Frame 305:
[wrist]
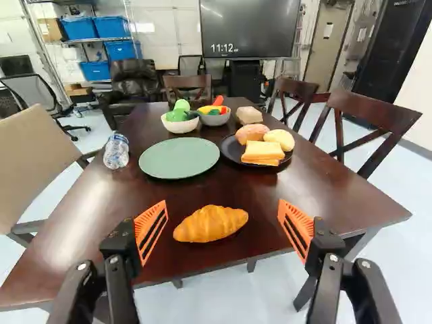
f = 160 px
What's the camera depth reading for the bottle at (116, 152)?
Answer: about 48 cm
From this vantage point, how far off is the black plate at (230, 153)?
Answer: about 56 cm
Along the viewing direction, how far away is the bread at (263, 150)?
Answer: about 49 cm
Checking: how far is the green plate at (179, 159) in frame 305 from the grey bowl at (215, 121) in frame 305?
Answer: about 30 cm
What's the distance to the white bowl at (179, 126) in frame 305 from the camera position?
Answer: about 67 cm
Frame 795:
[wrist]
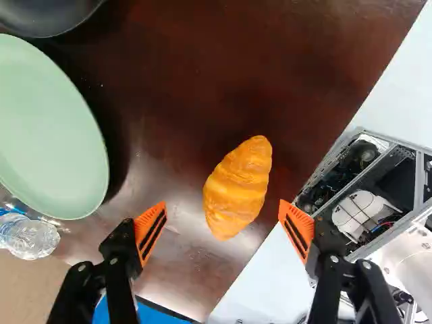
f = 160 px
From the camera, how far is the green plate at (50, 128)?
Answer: about 21 cm
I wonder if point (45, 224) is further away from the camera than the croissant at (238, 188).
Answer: yes
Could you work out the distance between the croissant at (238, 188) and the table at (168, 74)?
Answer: about 14 cm
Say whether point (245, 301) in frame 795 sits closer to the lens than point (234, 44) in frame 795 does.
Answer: no
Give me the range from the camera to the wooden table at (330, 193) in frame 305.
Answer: about 40 cm
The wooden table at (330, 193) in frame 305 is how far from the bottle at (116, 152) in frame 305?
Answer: about 60 cm
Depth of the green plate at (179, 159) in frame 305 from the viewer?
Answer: about 53 cm
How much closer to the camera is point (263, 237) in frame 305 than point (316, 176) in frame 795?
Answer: 58 cm
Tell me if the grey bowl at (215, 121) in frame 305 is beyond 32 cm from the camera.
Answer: yes
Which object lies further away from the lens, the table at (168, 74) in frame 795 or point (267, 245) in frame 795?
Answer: point (267, 245) in frame 795
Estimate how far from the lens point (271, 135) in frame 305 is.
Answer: about 57 cm
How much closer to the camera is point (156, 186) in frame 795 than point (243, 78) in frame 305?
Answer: 316 cm
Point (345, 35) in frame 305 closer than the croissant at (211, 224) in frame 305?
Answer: no
